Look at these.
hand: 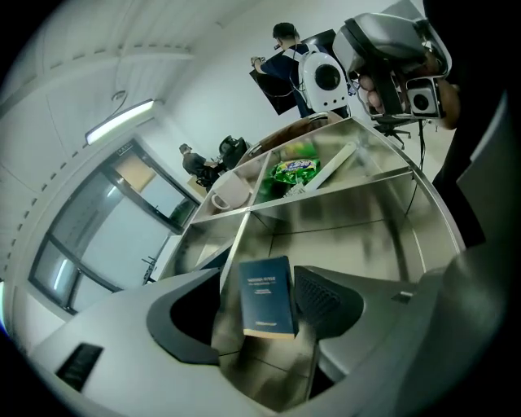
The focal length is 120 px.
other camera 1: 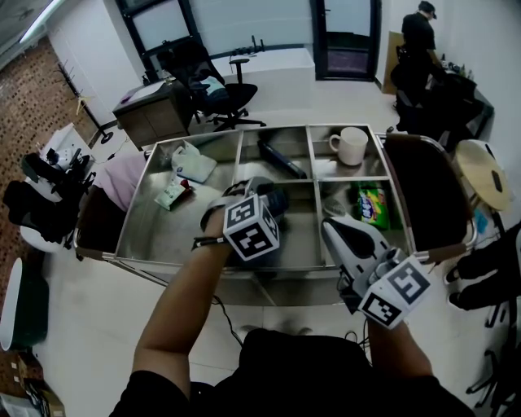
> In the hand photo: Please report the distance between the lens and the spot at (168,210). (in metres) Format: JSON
{"estimate_m": 2.34}
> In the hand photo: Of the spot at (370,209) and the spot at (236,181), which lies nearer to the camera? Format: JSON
{"estimate": "spot at (370,209)"}
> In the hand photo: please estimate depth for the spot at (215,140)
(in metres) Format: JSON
{"estimate_m": 2.58}
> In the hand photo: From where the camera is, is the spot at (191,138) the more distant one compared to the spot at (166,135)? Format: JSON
{"estimate": true}
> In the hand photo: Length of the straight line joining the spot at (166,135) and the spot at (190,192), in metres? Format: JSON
{"estimate_m": 1.51}
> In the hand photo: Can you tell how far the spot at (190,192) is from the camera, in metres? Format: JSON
{"estimate_m": 2.71}
